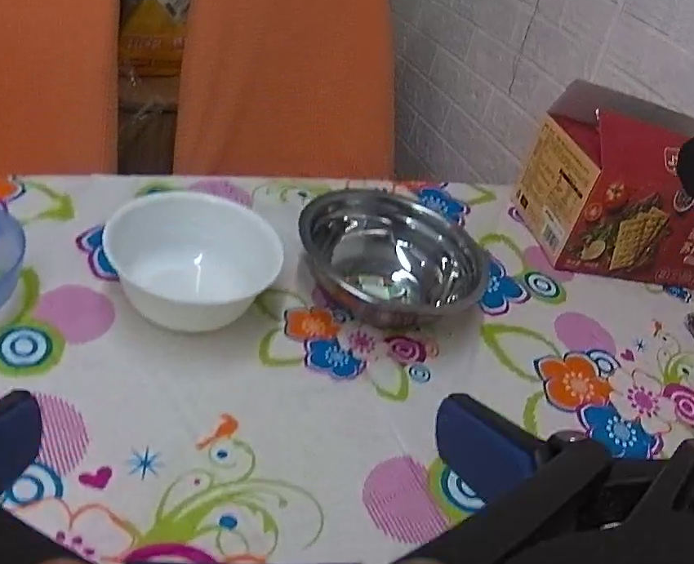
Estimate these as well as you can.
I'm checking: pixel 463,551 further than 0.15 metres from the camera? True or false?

false

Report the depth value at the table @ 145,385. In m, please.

0.345 metres

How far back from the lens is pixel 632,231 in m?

0.562 metres

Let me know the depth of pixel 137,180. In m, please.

0.505 metres

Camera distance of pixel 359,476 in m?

0.340 metres

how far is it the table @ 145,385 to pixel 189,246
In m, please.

0.120 metres

